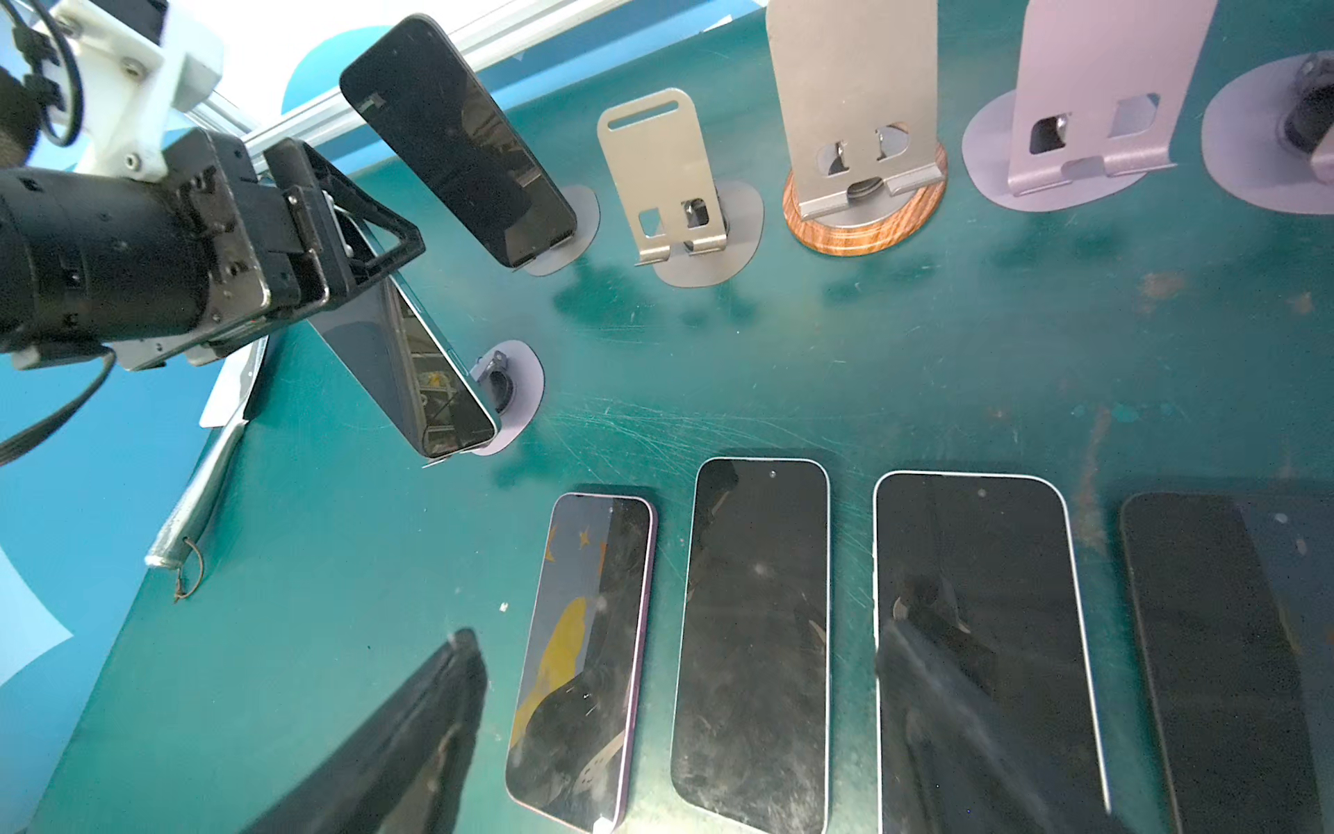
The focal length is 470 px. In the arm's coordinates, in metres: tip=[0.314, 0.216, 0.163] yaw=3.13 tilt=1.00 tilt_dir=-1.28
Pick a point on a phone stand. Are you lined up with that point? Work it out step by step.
Phone stand: pixel (697, 221)
Spot straight below the gripper: (799, 640)
Error right in the image: about -0.026 m
Error up in the image: about 0.215 m
Image right, in the arm's axes = (cos(yaw), sin(yaw)) = (cos(3.13), sin(3.13)) = (-1.000, 0.012)
Image up, in the arm's axes = (-sin(yaw), cos(yaw)) = (-0.012, -1.000)
Move = error right * image right + error up * image up = -0.026 * (-1.000, 0.012) + 0.215 * (-0.012, -1.000) = (0.023, -0.215) m
Target = tip + move = (0.314, 0.216) + (0.023, -0.215) = (0.337, 0.001) m
Length of the move = sqrt(0.023^2 + (-0.215)^2) = 0.216 m
Lined up (within 0.02 m)? 0.216 >= 0.02, so no
